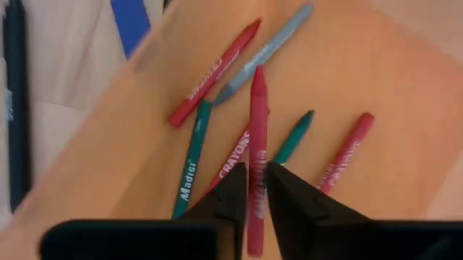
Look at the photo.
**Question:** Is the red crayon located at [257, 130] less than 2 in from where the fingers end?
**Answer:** yes

